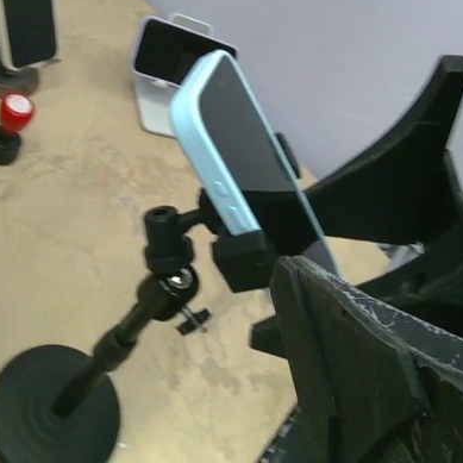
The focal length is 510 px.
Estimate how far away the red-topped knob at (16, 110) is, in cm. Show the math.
Actual size: about 3.7 cm
Endpoints: (16, 94), (16, 132)
Size in the image = 132 - 94 = 38 px
Depth = focal length * actual size / size in the image = 510 * 3.7 / 38 = 49.7 cm
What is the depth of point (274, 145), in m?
0.252
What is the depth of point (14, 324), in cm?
44.4
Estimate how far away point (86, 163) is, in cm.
60.1
